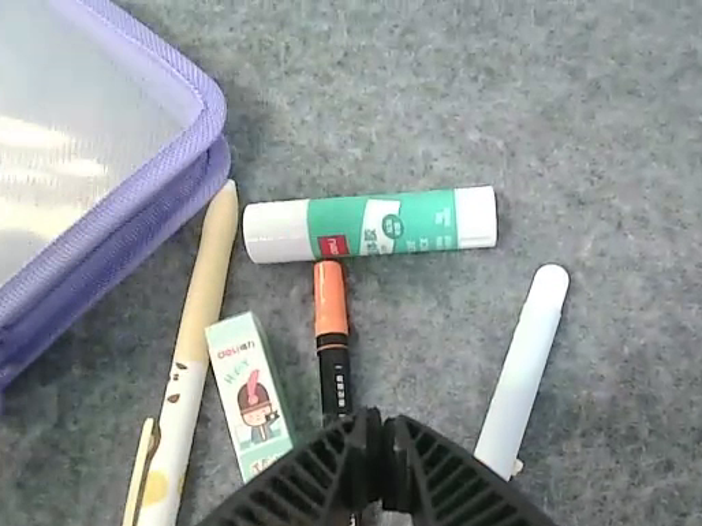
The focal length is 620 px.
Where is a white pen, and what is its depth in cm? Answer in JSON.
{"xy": [167, 437], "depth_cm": 18.7}
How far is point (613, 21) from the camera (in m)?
0.234
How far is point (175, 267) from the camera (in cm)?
21.8
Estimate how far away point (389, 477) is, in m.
0.123
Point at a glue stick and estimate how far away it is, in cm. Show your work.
Location: (445, 219)
Opposite edges: (243, 234), (496, 215)
Span in pixels = sqrt((496 - 243)^2 + (234 - 215)^2) = 254 px
Real span ≈ 8.2 cm
Depth = focal length * real span / span in pixels = 620 * 8.2 / 254 = 20.0 cm
